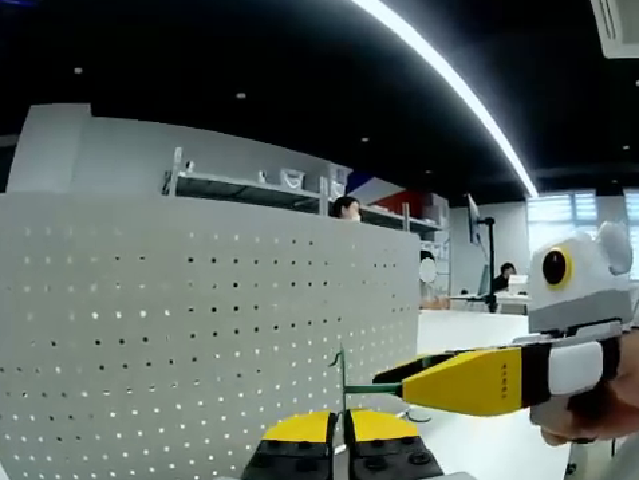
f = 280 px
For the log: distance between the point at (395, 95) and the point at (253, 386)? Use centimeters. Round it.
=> about 297 cm
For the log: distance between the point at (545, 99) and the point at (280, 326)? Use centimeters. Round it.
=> about 357 cm
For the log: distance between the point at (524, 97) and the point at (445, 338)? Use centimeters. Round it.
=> about 286 cm
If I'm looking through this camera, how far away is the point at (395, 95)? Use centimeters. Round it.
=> about 259 cm
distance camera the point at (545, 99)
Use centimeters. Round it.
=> about 212 cm
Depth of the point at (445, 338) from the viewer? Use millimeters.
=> about 1121 mm
